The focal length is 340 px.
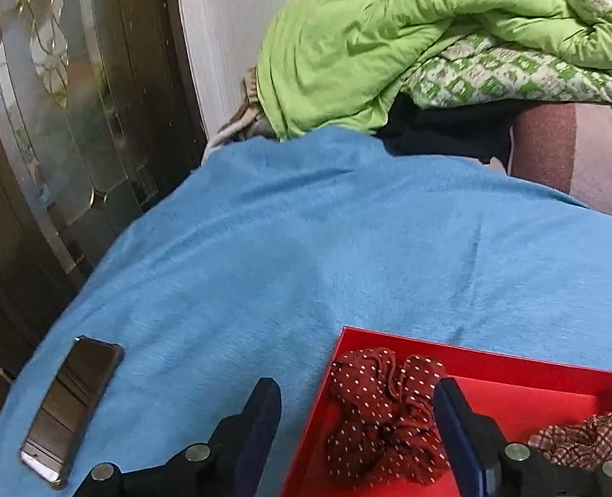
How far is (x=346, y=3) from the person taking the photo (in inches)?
20.32

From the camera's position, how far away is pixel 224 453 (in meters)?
0.073

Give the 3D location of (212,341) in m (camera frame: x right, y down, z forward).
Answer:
(-0.087, 0.081, 0.294)

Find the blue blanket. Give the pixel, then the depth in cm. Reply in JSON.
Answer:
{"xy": [389, 259], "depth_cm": 35.0}

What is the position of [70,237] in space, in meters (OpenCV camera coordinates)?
(-0.565, -0.048, 0.678)

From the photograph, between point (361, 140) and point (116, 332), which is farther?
point (361, 140)

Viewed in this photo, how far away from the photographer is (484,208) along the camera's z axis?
1.356ft

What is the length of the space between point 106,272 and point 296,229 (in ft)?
0.886

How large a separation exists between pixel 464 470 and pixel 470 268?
0.294 m

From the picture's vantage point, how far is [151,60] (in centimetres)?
78.1

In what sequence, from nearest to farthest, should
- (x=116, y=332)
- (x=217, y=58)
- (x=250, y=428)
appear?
(x=250, y=428), (x=116, y=332), (x=217, y=58)

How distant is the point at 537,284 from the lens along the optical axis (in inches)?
11.61

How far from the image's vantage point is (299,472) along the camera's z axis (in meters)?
0.174

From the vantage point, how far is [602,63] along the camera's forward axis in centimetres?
33.5

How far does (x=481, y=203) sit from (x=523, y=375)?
0.283 meters

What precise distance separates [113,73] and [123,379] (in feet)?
2.566

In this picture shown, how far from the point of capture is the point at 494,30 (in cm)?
44.6

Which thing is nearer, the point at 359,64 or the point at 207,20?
the point at 359,64

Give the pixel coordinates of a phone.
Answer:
[72,409]
